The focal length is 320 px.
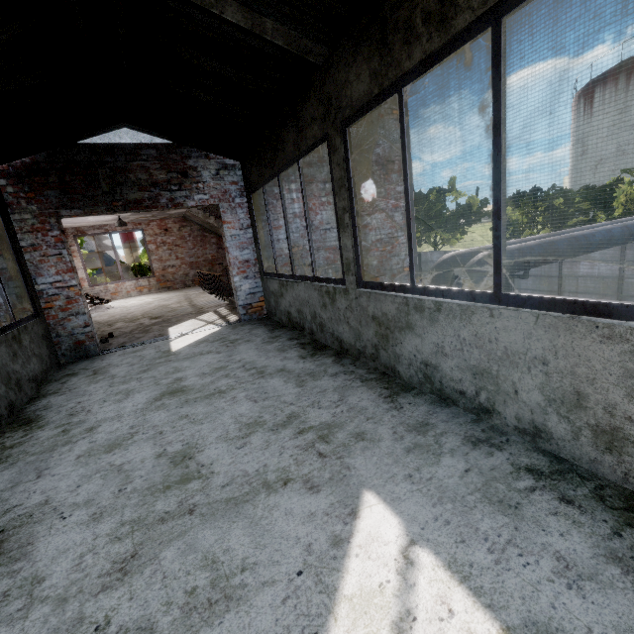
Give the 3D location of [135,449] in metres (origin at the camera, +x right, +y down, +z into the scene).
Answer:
(-1.38, 1.00, 2.41)

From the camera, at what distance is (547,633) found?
3.41 ft

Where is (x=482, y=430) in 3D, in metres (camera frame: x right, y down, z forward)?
(1.08, 0.74, 2.07)

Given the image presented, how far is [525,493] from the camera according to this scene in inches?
61.5

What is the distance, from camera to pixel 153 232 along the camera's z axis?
14.2 m

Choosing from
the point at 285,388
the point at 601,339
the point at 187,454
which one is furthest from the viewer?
the point at 285,388

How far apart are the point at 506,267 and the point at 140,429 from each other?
6.54 m

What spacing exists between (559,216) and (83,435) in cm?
2989

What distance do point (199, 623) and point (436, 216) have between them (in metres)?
31.2

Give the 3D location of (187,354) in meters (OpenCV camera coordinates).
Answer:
(-1.88, 0.54, 4.62)

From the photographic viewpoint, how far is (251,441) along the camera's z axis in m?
2.30

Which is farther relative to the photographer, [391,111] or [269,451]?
[391,111]

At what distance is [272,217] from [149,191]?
213 cm

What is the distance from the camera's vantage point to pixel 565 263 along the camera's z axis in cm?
1911

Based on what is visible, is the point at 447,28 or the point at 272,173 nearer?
the point at 447,28

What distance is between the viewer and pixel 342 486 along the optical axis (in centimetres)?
177

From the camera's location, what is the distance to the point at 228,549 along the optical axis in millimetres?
1489

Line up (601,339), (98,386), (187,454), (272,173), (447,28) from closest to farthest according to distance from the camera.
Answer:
(601,339) < (447,28) < (187,454) < (98,386) < (272,173)

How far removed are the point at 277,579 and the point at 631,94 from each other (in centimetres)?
9301

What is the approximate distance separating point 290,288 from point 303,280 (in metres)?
0.53

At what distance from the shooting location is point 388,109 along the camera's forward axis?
6.96m

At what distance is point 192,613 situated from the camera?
1.24 meters

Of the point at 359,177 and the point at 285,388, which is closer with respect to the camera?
the point at 285,388
